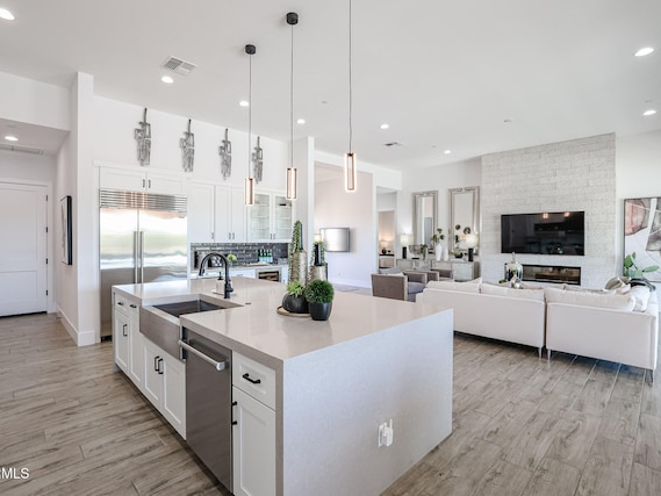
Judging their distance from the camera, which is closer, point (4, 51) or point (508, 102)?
point (4, 51)

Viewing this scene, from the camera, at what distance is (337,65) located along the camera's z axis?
13.3ft

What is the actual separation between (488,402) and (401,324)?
5.41 feet

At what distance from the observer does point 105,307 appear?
4500mm

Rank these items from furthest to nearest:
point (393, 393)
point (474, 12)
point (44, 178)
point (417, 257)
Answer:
point (417, 257) > point (44, 178) > point (474, 12) > point (393, 393)

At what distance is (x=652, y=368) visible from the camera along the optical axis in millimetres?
3504

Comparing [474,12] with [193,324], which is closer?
[193,324]

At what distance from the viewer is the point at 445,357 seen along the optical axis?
234 cm

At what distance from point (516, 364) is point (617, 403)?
3.18 ft

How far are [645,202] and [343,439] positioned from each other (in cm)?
800

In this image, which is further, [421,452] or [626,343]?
[626,343]

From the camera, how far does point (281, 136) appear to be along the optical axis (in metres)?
6.85

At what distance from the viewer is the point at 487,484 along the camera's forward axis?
1.99 metres

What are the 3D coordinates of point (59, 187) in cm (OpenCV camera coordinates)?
(-453, -101, 567)

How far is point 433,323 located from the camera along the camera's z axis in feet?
7.24

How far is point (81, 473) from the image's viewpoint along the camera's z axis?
77.9 inches

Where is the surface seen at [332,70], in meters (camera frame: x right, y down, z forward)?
(0.02, -2.12, 4.18)

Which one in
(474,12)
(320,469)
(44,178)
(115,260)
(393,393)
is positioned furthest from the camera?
(44,178)

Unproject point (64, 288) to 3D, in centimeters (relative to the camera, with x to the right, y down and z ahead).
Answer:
(-420, 64, 535)

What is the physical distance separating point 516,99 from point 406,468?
16.8ft

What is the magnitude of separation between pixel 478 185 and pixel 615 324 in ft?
19.4

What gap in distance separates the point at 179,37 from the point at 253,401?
3.57 metres

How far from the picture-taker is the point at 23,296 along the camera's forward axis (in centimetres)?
593
